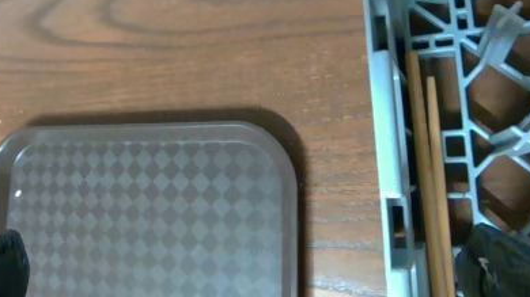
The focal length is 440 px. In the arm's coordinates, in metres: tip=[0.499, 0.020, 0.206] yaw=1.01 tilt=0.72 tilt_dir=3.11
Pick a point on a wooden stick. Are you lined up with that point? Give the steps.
Wooden stick: pixel (438, 163)
Going straight down, the gripper lands at: (372, 213)
Offset right in the image ≈ 0.041 m
Offset up in the image ≈ 0.032 m
Image right, in the arm's axes = (cos(yaw), sin(yaw)) = (cos(1.01), sin(1.01)) = (0.532, 0.847)
Image up, in the arm's axes = (-sin(yaw), cos(yaw)) = (-0.847, 0.532)
Move = offset right × image right + offset up × image up = 0.041 × (0.532, 0.847) + 0.032 × (-0.847, 0.532) = (-0.005, 0.052) m
Goal = tip + move = (0.499, 0.020) + (-0.005, 0.052) = (0.494, 0.072) m
Distance to move = √((-0.005)² + 0.052²) = 0.052 m
Lined up (within 0.02 m)? 0.052 ≥ 0.02, so no
